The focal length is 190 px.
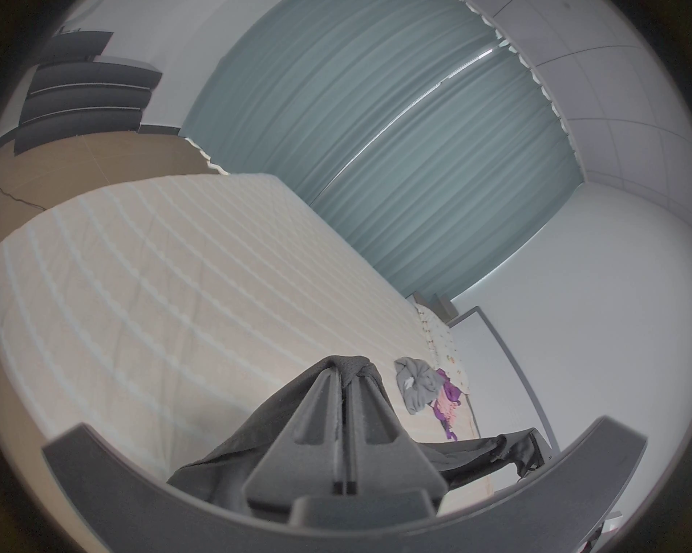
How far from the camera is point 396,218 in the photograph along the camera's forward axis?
1532mm

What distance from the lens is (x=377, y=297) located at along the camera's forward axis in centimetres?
108.5

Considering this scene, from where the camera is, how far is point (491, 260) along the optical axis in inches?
64.47

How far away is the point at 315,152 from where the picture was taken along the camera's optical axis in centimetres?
131.1

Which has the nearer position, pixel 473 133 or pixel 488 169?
pixel 473 133

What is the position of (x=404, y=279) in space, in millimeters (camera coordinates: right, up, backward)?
(572, -27, -1810)

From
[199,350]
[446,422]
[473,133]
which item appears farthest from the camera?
[473,133]

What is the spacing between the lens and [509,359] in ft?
3.337

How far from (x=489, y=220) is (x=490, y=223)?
2.8cm

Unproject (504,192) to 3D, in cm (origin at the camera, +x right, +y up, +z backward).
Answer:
(143.7, 75.8, -129.9)

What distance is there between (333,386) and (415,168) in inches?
64.19

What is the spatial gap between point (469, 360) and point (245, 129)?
2664 mm

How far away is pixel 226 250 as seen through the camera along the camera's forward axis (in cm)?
46.8

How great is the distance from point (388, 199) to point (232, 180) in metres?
1.154

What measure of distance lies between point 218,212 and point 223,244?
0.153m

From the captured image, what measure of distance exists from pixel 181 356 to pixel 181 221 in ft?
1.185

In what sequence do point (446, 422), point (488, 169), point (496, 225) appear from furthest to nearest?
point (496, 225) > point (488, 169) > point (446, 422)

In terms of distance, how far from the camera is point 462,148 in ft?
3.887

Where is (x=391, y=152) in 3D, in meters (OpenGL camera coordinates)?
(0.355, 0.960, -1.270)

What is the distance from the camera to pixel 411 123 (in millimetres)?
1145

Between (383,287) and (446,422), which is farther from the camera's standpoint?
(383,287)

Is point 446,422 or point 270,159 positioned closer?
point 446,422

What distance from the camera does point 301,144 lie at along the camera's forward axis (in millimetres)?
1282
